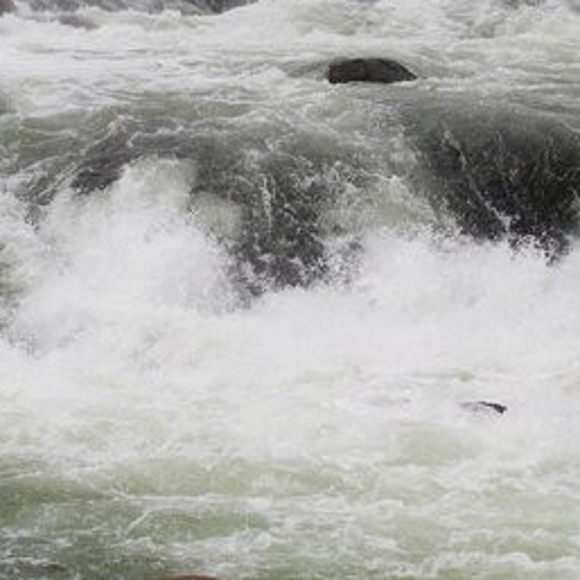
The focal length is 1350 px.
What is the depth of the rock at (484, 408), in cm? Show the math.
Edge pixels: (463, 404), (507, 410)
True size ≈ 27.0 cm
Size in pixels = sqrt((507 - 463)^2 + (410 - 404)^2) = 44 px
Depth = focal length * true size / size in pixels = 1350 * 27.0 / 44 = 828.4 cm
